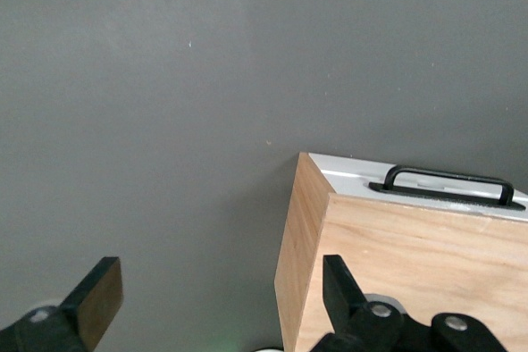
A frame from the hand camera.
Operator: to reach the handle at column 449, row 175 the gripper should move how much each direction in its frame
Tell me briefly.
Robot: Move the gripper 277 mm right, 1 mm up and 286 mm forward.
